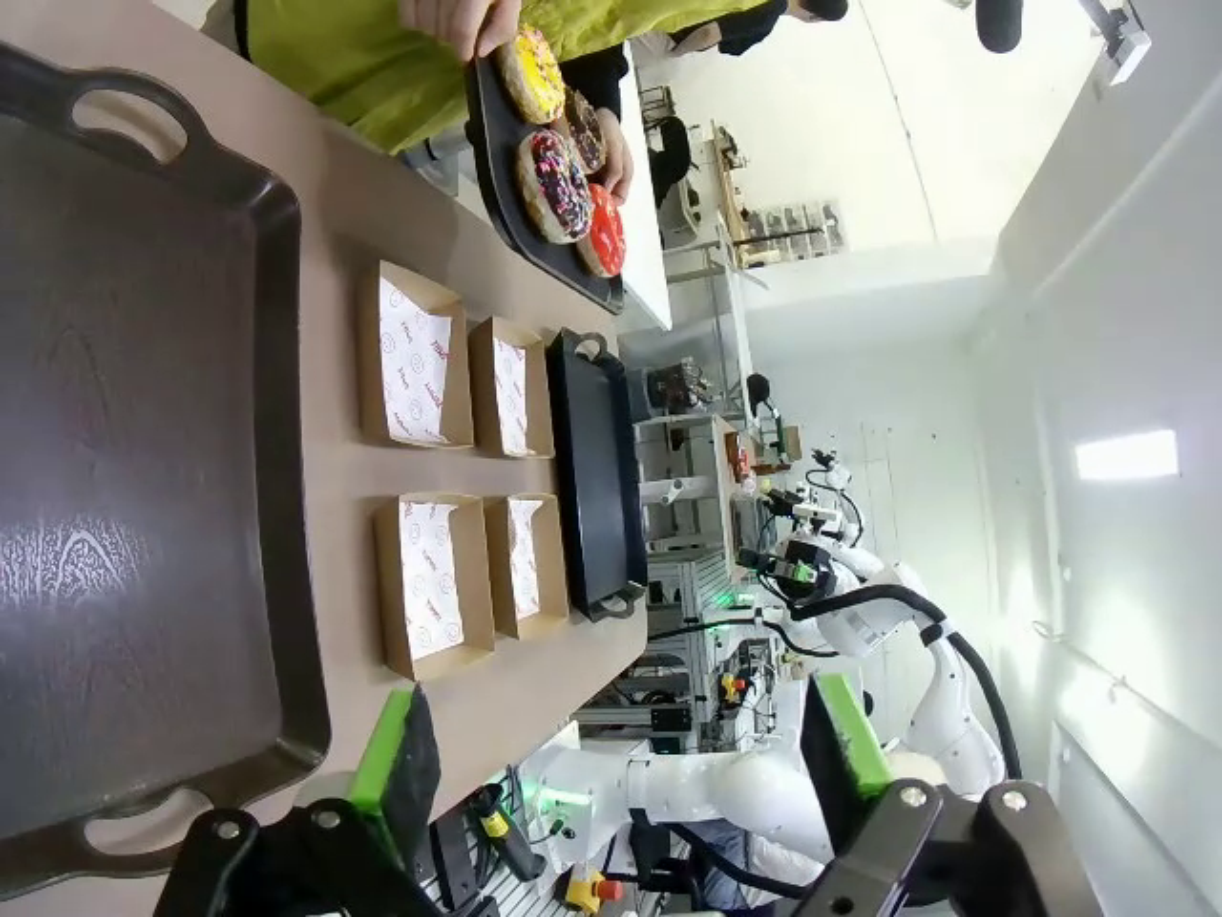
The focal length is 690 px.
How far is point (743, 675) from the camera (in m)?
2.698
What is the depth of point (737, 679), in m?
2.634
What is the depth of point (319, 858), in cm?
8.7
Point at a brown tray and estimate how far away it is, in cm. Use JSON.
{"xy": [163, 669], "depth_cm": 30.6}
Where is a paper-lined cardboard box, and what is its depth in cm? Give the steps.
Position in the image: (493, 339)
Edge pixels: (505, 320), (515, 456)
Size in the image = √((515 − 505)² + (456 − 320)²) = 136 px
Physical size ≈ 14.8 cm
Depth = focal length × physical size ÷ size in the image = 690 × 14.8 ÷ 136 = 75.1 cm
